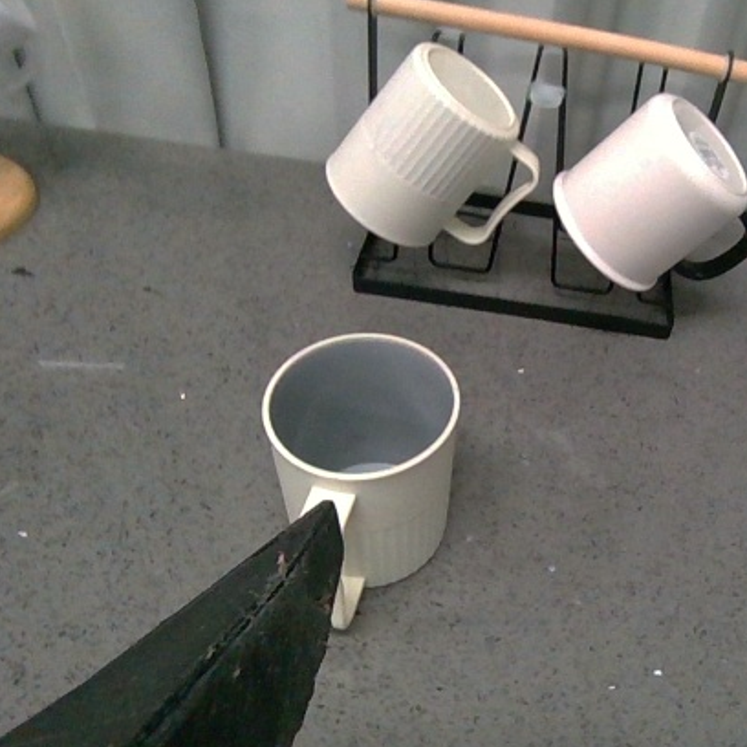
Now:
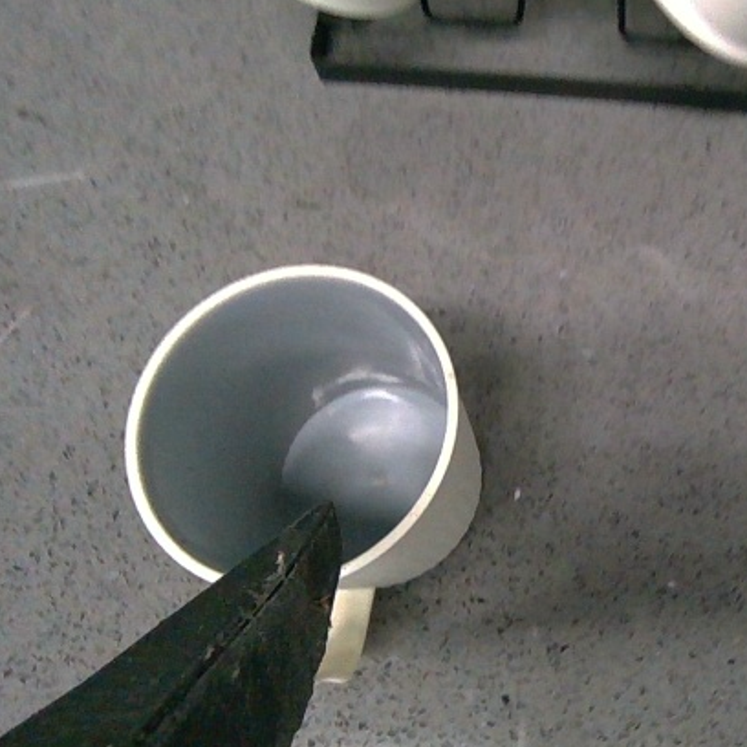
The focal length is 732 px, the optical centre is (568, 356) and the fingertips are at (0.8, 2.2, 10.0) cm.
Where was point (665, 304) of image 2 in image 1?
[576, 433]
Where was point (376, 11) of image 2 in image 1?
[408, 244]
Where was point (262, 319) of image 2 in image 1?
[329, 375]
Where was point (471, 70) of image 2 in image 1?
[455, 291]
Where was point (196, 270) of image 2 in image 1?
[254, 387]
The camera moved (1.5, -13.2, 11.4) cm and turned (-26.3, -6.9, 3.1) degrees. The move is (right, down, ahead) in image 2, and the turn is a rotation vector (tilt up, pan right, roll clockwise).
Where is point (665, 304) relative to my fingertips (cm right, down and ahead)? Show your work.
Same point in image 1: (576, 433)
Lens distortion: small
Without the rotation = (576, 433) rotated by (26.3, 6.9, -3.1) degrees = (664, 81)
Shift in y = 81 − 304 = -223 px
Pixels from centre = 81 − 356 = -275 px
Depth = (focal length × move down − pixels from centre × move ahead) ÷ shift = (732 × (-13.2) − (-275) × 11.4) ÷ (-223) = (-9662.4 − (-3135)) ÷ (-223) = -6527.4 ÷ (-223) = 29.3 cm
Right of the camera = (x − centre x) × depth ÷ focal length = (665 − 568) × 29.3 ÷ 732 = 3.9 cm
Down from the camera = (y − centre y) × depth ÷ focal length = (304 − 356) × 29.3 ÷ 732 = -2.1 cm
Offset = (right, down, depth) − fingertips = (3.9, -2.1, 29.3) − (0.8, 2.2, 10.0) = (3.1, -4.3, 19.3) cm
Is that point where the fingertips would close? no
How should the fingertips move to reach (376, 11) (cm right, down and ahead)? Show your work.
Same point in image 1: (408, 244)
Lens distortion: small
Without the rotation = (408, 244) rotated by (26.3, 6.9, -3.1) degrees = (460, -140)
Shift in y = -140 − 11 = -151 px
Pixels from centre = -140 − 356 = -496 px
Depth = (focal length × move down − pixels from centre × move ahead) ÷ shift = (732 × (-13.2) − (-496) × 11.4) ÷ (-151) = (-9662.4 − (-5654.4)) ÷ (-151) = -4008 ÷ (-151) = 26.5 cm
Right of the camera ≈ -7.1 cm
Down from the camera ≈ -12.7 cm
Offset = (right, down, depth) − fingertips = (-7.1, -12.7, 26.5) − (0.8, 2.2, 10.0) = (-7.9, -14.9, 16.5) cm
Is that point where the fingertips would close? no
